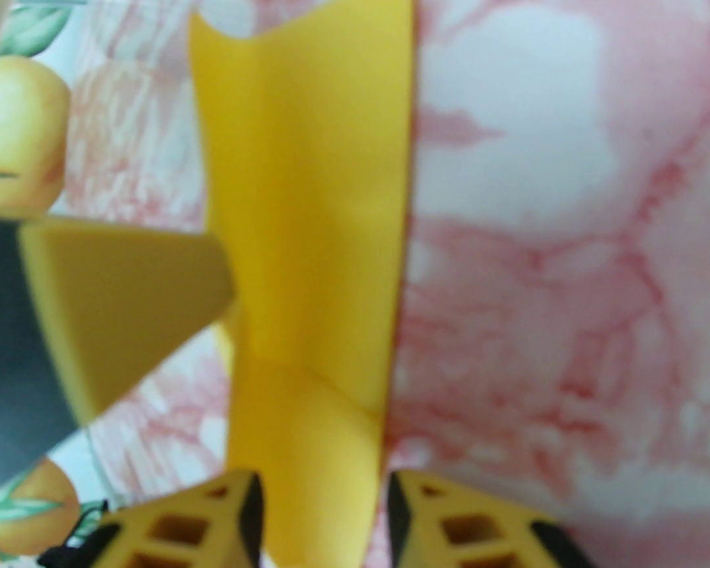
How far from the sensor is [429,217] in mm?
88

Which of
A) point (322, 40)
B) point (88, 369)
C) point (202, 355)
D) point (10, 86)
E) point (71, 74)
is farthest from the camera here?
point (71, 74)

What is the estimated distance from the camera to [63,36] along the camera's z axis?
467 mm

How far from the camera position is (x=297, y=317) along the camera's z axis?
0.12 m

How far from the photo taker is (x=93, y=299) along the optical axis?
60mm

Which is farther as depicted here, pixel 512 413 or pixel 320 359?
pixel 320 359

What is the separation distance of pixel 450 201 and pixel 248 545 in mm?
82

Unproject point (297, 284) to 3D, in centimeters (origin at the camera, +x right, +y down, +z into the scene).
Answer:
(-1.5, 0.0, 11.8)

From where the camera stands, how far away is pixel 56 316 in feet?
0.18

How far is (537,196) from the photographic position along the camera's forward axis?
0.231ft

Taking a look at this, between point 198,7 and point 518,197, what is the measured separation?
16.9 cm

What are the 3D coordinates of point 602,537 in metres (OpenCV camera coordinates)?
(0.049, 0.049, 0.062)

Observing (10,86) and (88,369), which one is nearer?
(88,369)

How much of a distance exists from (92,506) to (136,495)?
414 mm

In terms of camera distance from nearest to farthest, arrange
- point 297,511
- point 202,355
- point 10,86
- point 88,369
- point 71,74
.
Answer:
point 88,369, point 297,511, point 202,355, point 10,86, point 71,74

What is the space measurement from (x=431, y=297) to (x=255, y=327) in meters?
0.07

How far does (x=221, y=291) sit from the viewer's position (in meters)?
0.08

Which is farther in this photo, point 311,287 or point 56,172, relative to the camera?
point 56,172

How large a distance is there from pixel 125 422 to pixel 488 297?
13.33 inches

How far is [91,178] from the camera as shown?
329 millimetres

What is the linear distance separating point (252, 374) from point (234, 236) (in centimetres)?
4.6

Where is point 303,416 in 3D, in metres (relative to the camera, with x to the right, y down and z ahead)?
(-0.014, 0.038, 0.121)

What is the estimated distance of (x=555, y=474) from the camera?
7.1 centimetres
